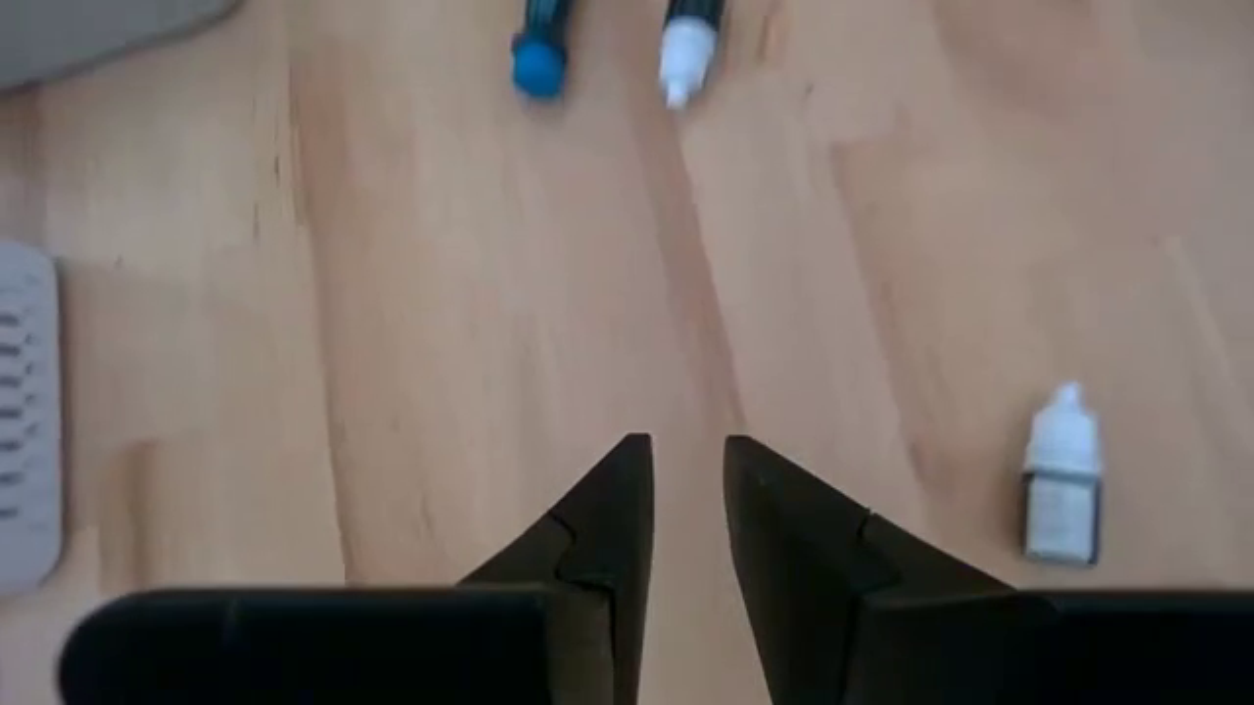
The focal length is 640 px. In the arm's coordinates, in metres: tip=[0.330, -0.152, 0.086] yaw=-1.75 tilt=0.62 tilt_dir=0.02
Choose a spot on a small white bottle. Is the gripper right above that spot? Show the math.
Small white bottle: at (1061, 480)
Going straight down, the gripper lands at: (708, 492)
Offset right in the image ≈ 0.094 m
Offset up in the image ≈ 0.001 m
Image right, in the arm's axes = (cos(yaw), sin(yaw)) = (cos(-1.75), sin(-1.75)) = (-0.178, -0.984)
Image up, in the arm's axes = (-sin(yaw), cos(yaw)) = (0.984, -0.178)
Move = offset right * image right + offset up * image up = 0.094 * (-0.178, -0.984) + 0.001 * (0.984, -0.178) = (-0.016, -0.093) m
Target = tip + move = (0.330, -0.152) + (-0.016, -0.093) = (0.314, -0.245) m
Distance to move = sqrt((-0.016)^2 + (-0.093)^2) = 0.094 m
Lined up (within 0.02 m)? 0.094 >= 0.02, so no
